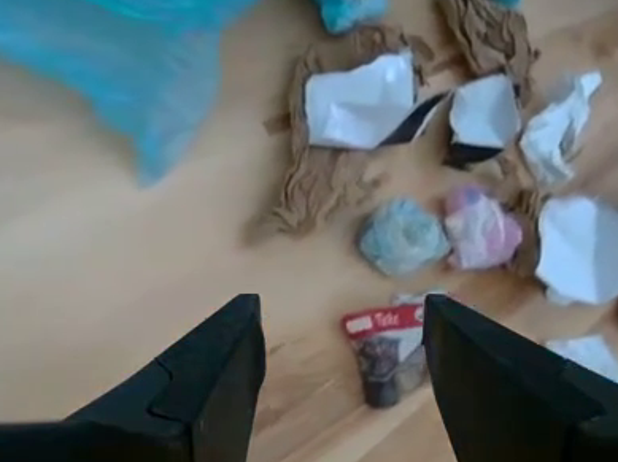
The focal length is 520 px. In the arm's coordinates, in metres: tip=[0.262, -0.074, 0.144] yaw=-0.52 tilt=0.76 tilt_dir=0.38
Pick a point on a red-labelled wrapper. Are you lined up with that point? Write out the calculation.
Red-labelled wrapper: at (388, 342)
Where the gripper would land if it went straight down: (154, 333)
Offset right in the picture ≈ 0.124 m
Offset up in the picture ≈ -0.003 m
Picture right, in the arm's axes = (cos(yaw), sin(yaw)) = (cos(-0.52), sin(-0.52)) = (0.868, -0.497)
Picture up, in the arm's axes = (-sin(yaw), cos(yaw)) = (0.497, 0.868)
Move = offset right × picture right + offset up × picture up = 0.124 × (0.868, -0.497) + (-0.003) × (0.497, 0.868) = (0.106, -0.064) m
Target = tip + move = (0.262, -0.074) + (0.106, -0.064) = (0.368, -0.138) m
Distance to move = √(0.106² + (-0.064)²) = 0.124 m
Lined up (within 0.02 m)? 0.124 ≥ 0.02, so no
